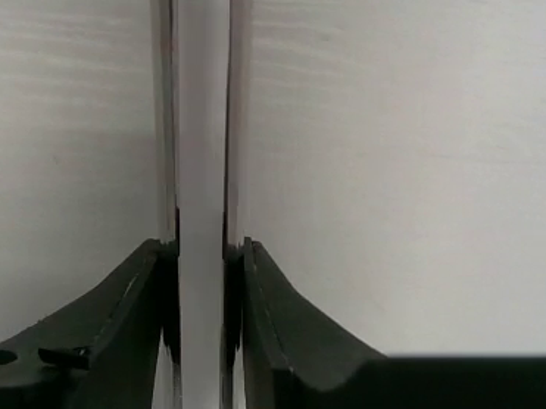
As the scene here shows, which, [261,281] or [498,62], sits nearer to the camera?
[261,281]

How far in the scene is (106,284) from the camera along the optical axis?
4.32 inches

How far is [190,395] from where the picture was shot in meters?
0.186

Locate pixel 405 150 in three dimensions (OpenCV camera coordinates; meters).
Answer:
(0.036, -0.015, 0.159)

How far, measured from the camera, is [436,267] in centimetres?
18.0

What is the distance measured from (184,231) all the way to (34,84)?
55 millimetres

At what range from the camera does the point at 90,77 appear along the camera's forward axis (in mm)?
136

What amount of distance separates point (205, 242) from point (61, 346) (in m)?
0.084

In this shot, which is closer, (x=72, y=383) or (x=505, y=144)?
(x=72, y=383)

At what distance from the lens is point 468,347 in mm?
198

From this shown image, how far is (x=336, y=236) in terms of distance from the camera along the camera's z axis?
0.555 ft

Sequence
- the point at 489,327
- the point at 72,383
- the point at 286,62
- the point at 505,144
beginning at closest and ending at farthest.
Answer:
the point at 72,383 → the point at 286,62 → the point at 505,144 → the point at 489,327

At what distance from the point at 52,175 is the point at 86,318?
6.7 cm

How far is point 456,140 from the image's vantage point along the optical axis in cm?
16.0

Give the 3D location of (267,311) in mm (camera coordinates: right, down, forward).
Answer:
(-1, 18, 98)

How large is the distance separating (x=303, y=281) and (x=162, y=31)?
0.084 m

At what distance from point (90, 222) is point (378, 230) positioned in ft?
0.269

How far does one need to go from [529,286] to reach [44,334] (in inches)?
6.11

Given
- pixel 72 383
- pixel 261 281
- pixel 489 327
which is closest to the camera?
pixel 72 383

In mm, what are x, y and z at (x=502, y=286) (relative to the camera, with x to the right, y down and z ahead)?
(72, 26, 187)

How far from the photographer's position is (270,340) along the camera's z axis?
0.284 feet

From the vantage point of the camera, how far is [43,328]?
0.285 ft
